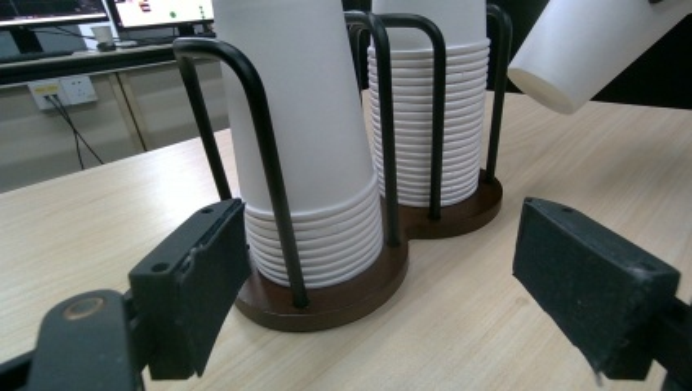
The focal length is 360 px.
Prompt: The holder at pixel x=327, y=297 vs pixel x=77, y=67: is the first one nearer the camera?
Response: yep

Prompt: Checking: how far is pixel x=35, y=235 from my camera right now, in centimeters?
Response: 28.3 cm

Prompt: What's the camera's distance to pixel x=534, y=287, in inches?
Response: 3.5 in

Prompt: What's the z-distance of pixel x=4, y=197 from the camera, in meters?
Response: 0.354 m

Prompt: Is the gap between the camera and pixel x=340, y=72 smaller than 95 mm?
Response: nope

